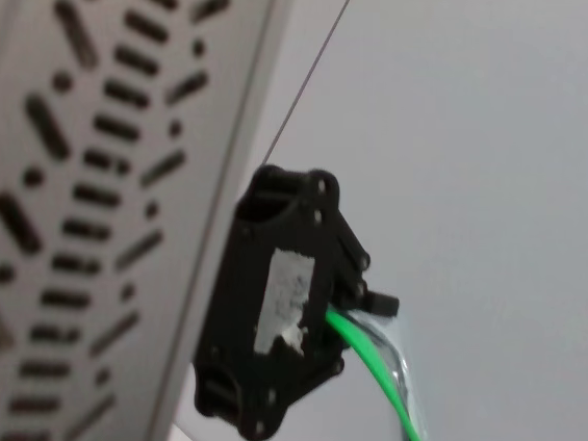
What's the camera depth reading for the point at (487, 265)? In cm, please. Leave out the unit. 44.7
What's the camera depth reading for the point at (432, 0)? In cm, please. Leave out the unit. 49.0
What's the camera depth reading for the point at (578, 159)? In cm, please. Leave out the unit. 43.1
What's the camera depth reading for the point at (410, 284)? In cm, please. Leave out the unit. 46.8
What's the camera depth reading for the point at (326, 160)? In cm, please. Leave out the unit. 51.3
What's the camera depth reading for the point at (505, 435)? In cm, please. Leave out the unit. 42.9
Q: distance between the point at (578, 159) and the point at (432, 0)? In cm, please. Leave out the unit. 16.5
